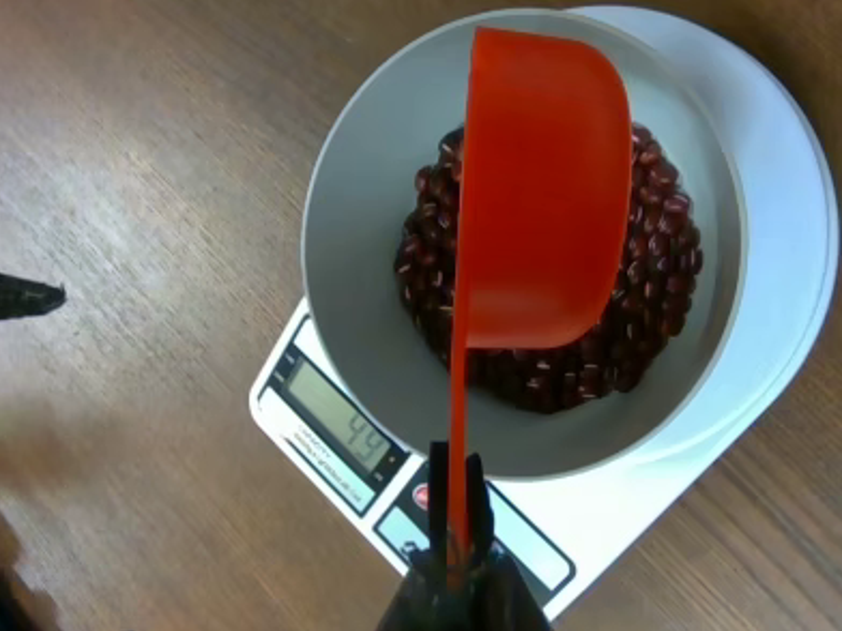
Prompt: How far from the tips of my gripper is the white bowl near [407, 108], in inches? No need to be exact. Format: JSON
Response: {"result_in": 6}

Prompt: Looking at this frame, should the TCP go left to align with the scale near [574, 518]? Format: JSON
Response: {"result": false}

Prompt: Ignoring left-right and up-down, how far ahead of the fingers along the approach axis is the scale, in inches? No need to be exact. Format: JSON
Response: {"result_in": 5}

